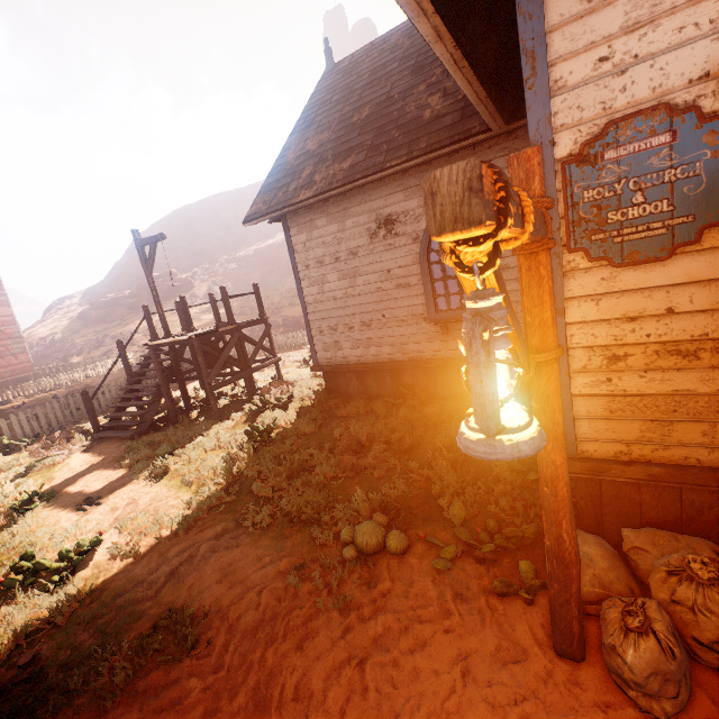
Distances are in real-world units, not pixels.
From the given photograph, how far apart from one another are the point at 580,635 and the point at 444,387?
19.3 ft

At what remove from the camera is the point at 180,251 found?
64.6 metres

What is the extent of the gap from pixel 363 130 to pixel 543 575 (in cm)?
895

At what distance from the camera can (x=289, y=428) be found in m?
7.90

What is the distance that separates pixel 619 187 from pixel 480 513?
3.51 m

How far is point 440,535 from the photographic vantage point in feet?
13.2

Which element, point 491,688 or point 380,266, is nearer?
point 491,688

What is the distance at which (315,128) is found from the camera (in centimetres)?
997

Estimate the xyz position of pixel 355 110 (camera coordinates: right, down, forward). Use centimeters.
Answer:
(-10, -635, 917)

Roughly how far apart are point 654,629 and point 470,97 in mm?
5452

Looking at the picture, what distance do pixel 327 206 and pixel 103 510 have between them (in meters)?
7.46

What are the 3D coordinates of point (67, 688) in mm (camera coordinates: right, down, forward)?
(-2493, 2810, 3074)

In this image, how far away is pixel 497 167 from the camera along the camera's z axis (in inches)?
32.9

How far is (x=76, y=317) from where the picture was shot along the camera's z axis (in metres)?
52.2

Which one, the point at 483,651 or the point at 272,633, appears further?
the point at 272,633

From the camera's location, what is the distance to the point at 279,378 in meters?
12.6

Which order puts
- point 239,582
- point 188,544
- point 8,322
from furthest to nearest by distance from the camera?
point 8,322
point 188,544
point 239,582

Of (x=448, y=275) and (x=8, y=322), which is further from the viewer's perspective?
(x=8, y=322)

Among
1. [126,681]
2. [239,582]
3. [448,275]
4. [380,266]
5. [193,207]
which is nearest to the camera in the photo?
[126,681]

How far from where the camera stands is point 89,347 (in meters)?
41.8

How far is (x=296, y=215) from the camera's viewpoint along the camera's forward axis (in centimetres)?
883

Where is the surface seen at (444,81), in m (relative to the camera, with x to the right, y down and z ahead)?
(1.78, -5.84, 7.55)

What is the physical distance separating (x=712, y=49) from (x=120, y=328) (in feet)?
170
